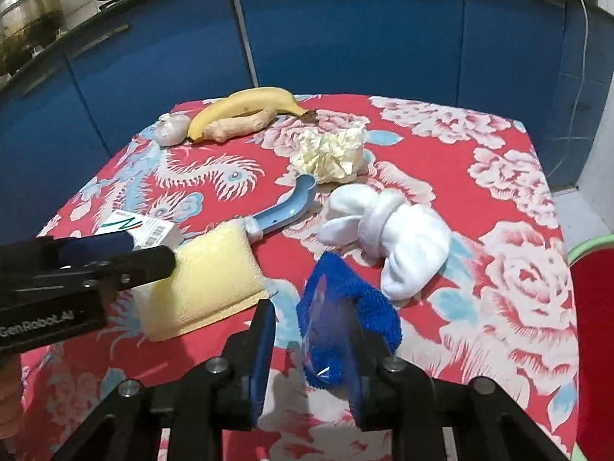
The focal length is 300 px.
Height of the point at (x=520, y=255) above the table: 0 mm
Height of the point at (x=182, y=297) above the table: 20 mm
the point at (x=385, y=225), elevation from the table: 37 mm
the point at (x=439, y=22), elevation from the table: 77 mm
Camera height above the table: 157 mm
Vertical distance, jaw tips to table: 38 mm
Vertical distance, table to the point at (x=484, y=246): 0 mm
